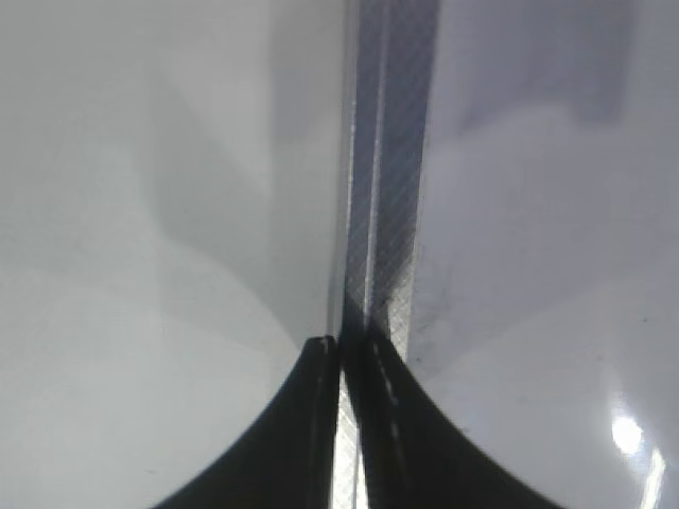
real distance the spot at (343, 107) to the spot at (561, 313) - 0.08 m
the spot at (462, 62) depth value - 0.11 m
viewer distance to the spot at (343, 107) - 0.12 m
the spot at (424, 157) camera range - 0.12 m
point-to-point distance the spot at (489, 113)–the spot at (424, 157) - 0.02 m
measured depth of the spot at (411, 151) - 0.12 m
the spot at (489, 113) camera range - 0.12 m
